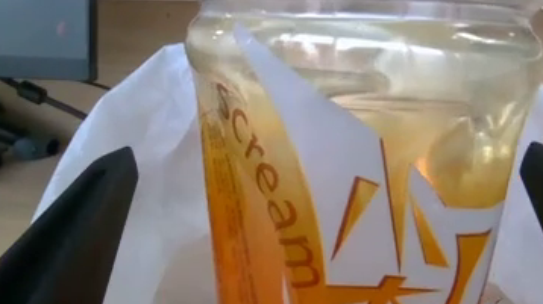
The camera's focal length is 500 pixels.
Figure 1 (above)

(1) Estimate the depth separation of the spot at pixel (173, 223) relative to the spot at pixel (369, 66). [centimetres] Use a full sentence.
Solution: In this image, the spot at pixel (173, 223) is behind the spot at pixel (369, 66) by roughly 16.8 cm.
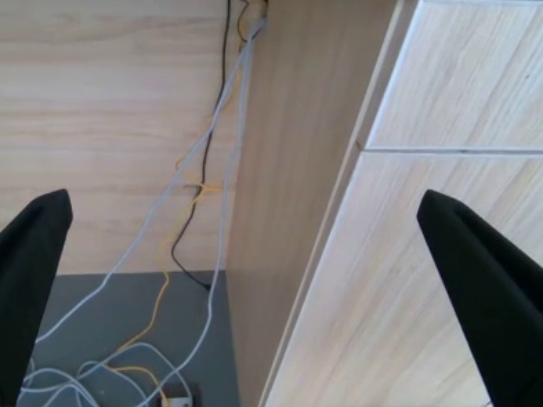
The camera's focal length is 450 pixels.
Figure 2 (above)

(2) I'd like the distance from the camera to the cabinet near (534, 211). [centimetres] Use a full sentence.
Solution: The cabinet near (534, 211) lies at roughly 48.6 cm from the camera.
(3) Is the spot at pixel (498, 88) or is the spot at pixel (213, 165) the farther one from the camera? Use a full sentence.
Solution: Ranking the spot at pixel (498, 88) and the spot at pixel (213, 165) by depth, the farther comes out as the spot at pixel (213, 165).
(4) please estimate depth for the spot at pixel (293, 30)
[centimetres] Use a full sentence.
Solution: The spot at pixel (293, 30) is at a depth of 58.9 cm.
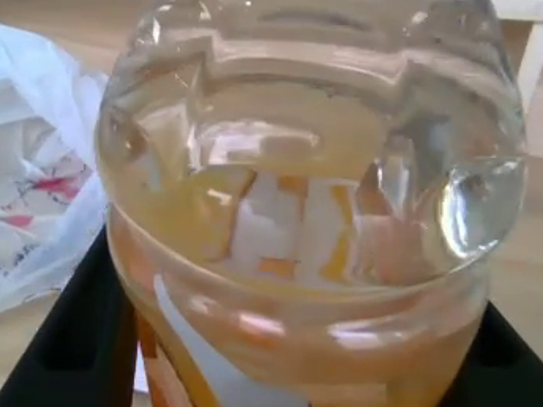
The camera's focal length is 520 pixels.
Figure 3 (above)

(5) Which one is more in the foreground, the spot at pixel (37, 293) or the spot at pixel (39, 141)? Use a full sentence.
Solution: Out of the spot at pixel (37, 293) and the spot at pixel (39, 141), closest to the camera is the spot at pixel (37, 293).
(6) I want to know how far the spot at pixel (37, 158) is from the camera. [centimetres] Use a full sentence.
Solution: The distance between the camera and the spot at pixel (37, 158) comes out to 53.4 cm.
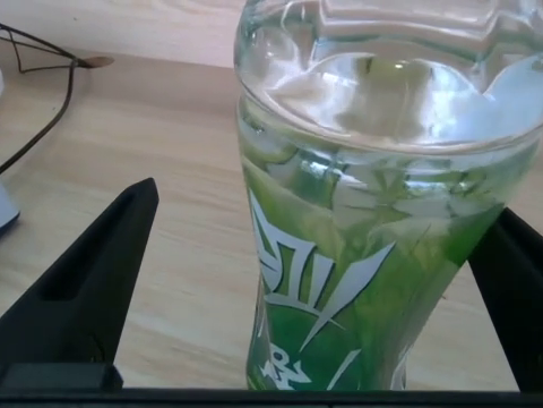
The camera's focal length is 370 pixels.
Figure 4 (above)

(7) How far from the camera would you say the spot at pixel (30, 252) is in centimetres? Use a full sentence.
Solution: The spot at pixel (30, 252) has a depth from the camera of 25.9 cm.
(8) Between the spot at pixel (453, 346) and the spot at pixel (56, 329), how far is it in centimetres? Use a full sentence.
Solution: The distance separating the spot at pixel (56, 329) and the spot at pixel (453, 346) is roughly 20.2 cm.
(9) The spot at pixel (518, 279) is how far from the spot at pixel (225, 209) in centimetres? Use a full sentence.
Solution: The estimated distance from the spot at pixel (518, 279) to the spot at pixel (225, 209) is 22.3 cm.
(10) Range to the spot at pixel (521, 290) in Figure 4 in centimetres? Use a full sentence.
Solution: The distance between the camera and the spot at pixel (521, 290) in Figure 4 comes out to 8.4 cm.
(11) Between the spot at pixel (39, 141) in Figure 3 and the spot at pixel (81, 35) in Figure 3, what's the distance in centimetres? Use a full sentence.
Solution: The 3D distance between the spot at pixel (39, 141) in Figure 3 and the spot at pixel (81, 35) in Figure 3 comes to 18.6 cm.
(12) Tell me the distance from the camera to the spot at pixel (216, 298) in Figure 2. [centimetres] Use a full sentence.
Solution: In camera coordinates, the spot at pixel (216, 298) in Figure 2 has a depth of 119.9 cm.
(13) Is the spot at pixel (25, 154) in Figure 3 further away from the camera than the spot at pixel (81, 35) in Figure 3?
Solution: No
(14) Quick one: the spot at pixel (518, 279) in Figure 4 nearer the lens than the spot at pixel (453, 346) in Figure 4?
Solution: Yes
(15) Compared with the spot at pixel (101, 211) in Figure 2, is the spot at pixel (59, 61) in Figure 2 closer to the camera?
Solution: Yes
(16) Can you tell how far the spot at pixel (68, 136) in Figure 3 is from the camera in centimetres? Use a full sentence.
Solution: The z-distance from the camera to the spot at pixel (68, 136) in Figure 3 is 49.7 cm.
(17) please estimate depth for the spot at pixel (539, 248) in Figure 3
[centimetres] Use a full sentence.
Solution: Looking through the camera, the spot at pixel (539, 248) in Figure 3 is about 44.4 cm away.
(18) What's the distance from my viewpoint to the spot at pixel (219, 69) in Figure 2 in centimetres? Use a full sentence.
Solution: The depth of the spot at pixel (219, 69) in Figure 2 is 86.2 cm.
